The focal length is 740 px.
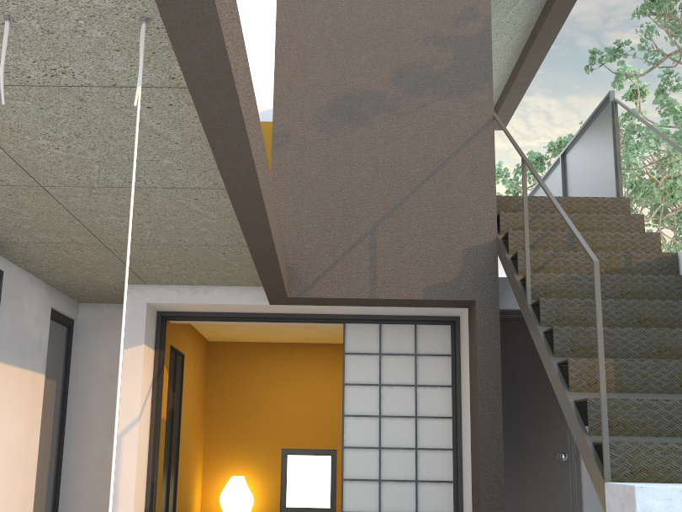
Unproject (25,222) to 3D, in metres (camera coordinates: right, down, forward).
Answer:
(-1.85, -0.19, 4.32)

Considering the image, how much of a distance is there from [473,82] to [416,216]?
3.94ft

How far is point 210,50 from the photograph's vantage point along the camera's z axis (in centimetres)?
219

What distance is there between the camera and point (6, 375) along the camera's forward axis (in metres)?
5.13

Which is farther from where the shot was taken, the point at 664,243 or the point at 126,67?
the point at 664,243

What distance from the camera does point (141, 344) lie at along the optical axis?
18.9 ft

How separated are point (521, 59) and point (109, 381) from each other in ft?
18.1

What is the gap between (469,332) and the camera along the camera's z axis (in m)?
5.81

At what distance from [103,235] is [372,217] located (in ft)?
6.87

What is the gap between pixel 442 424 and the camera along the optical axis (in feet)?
20.1

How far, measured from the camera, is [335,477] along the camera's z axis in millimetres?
8582

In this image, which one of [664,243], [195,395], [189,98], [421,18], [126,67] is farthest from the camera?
[664,243]

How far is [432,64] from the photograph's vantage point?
6.09 metres

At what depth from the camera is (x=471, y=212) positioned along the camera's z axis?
19.0 feet

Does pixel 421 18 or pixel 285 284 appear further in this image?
pixel 421 18

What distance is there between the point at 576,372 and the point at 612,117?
3.26m

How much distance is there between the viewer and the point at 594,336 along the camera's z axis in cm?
433

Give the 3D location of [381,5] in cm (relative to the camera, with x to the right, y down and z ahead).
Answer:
(33, -203, 622)

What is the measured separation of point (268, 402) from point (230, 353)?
0.75 m

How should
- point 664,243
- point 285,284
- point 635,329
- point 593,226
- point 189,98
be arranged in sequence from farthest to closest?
point 664,243 → point 593,226 → point 285,284 → point 635,329 → point 189,98

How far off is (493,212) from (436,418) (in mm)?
1759

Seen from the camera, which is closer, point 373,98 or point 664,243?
point 373,98

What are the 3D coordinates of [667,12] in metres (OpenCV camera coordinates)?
(2.78, -2.07, 6.59)
